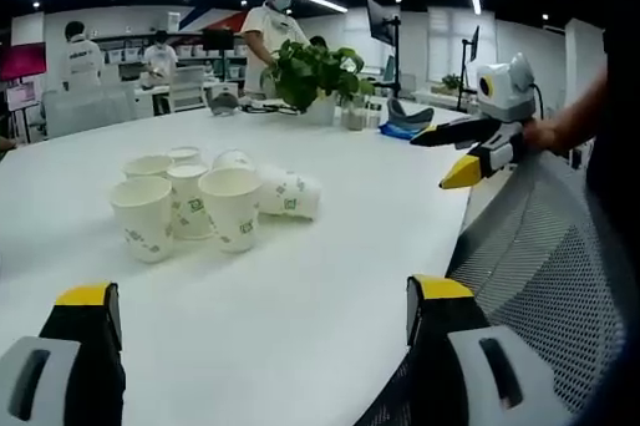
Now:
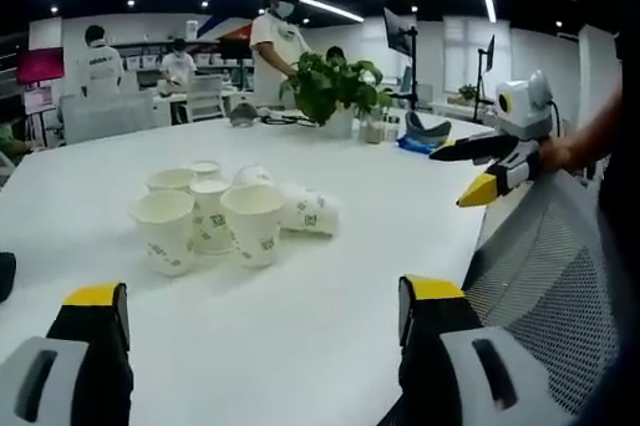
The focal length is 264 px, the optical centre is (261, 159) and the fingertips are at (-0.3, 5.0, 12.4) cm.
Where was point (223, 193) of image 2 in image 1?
[200, 176]
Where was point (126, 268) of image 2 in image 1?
[106, 257]
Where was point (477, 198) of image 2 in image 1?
[460, 180]
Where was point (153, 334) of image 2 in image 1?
[137, 322]
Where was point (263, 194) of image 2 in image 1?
[239, 177]
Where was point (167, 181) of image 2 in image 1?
[145, 167]
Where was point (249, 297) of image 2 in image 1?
[229, 281]
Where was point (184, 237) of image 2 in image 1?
[163, 222]
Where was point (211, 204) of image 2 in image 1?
[188, 189]
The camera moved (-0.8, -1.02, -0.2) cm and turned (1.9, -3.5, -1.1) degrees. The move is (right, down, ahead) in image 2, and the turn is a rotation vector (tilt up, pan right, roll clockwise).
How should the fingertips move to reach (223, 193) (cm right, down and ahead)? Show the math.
Match in image 1: (200, 176)
Lens distortion: small
Without the rotation = (200, 176) rotated by (-1.9, 3.5, 1.1) degrees = (216, 184)
Shift in y = 184 - 193 = -9 px, too small to triangulate
Depth by eye ~ 31.1 cm
Right of the camera = (x - centre x) * depth / focal length = (223 - 261) * 31.1 / 264 = -4.5 cm
Down from the camera = (y - centre y) * depth / focal length = (193 - 159) * 31.1 / 264 = 4.0 cm
Offset = (right, down, depth) - fingertips = (-4.5, 4.0, 31.1) - (-0.3, 5.0, 12.4) = (-4.2, -1.0, 18.7) cm
Is that point where the fingertips would close? no
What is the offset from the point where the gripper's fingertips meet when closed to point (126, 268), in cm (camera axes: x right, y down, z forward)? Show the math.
Match in image 1: (106, 257)
Lens distortion: too large to triangulate
Depth by eye ~ 28.3 cm
Right of the camera ~ -17.1 cm
Down from the camera ~ 13.8 cm
Offset = (right, down, depth) - fingertips = (-17.1, 13.8, 28.3) - (-0.3, 5.0, 12.4) = (-16.8, 8.8, 15.9) cm
Is that point where the fingertips would close? no
